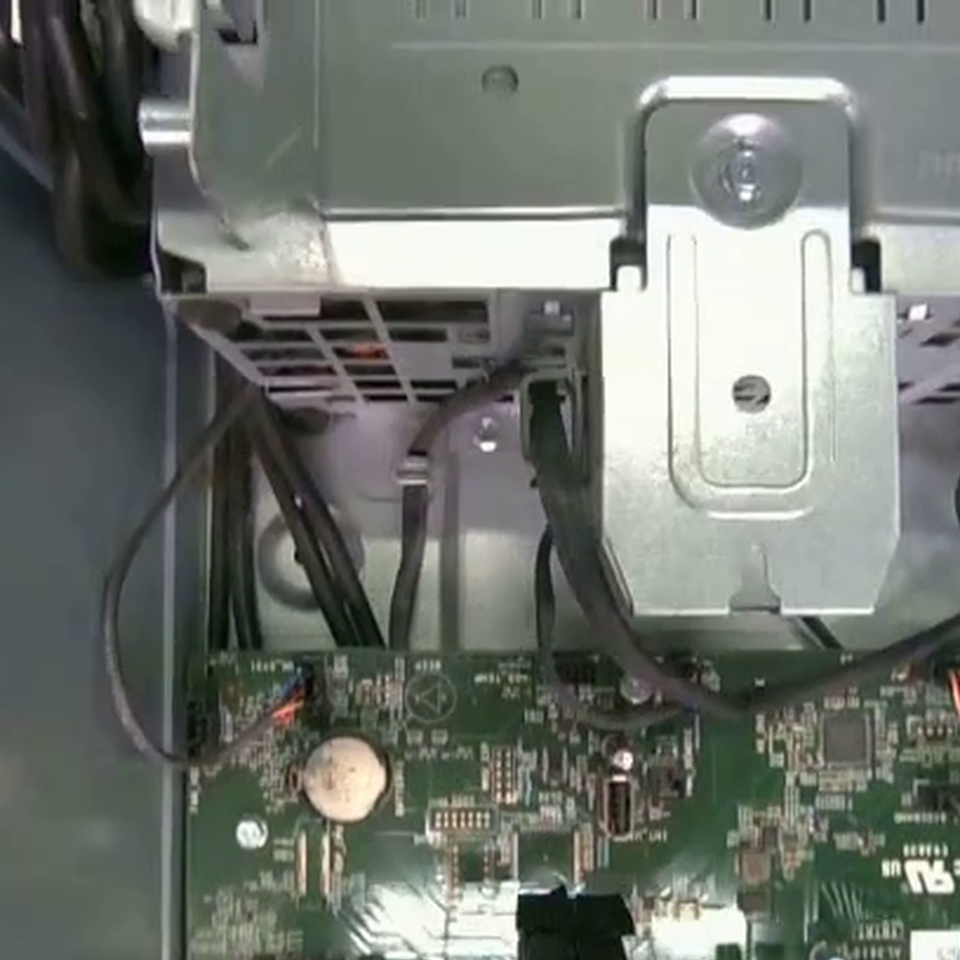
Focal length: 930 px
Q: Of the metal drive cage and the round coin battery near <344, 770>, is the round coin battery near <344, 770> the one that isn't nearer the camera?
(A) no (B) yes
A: B
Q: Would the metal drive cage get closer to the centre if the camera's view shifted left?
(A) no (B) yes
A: A
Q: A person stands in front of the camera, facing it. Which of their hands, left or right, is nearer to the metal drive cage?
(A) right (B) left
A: B
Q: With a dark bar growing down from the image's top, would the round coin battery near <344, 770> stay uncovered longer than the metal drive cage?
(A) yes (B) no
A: A
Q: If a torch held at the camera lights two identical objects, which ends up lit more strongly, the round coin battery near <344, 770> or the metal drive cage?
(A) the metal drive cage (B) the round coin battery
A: A
